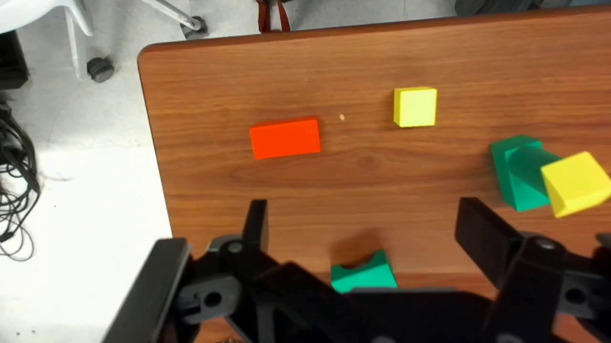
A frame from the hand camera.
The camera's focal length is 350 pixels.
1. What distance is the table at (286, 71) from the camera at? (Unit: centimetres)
32.1cm
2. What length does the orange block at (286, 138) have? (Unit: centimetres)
6.0cm
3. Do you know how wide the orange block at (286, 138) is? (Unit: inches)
1.2in
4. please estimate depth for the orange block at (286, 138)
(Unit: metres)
0.301m
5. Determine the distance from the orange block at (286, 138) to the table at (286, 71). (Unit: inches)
2.6in
